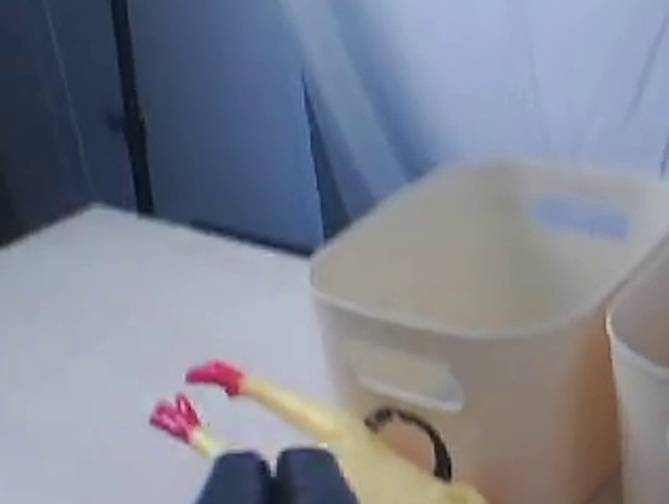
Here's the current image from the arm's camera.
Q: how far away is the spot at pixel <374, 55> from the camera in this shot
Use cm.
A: 113.2 centimeters
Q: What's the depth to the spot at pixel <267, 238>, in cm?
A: 151.2 centimeters
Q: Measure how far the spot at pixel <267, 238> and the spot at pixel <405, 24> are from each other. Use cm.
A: 53.8 centimeters
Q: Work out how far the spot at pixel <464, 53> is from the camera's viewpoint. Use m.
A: 1.005 meters
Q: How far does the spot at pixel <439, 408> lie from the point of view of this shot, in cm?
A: 58.5 centimeters
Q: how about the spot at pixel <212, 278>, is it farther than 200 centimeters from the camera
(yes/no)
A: No
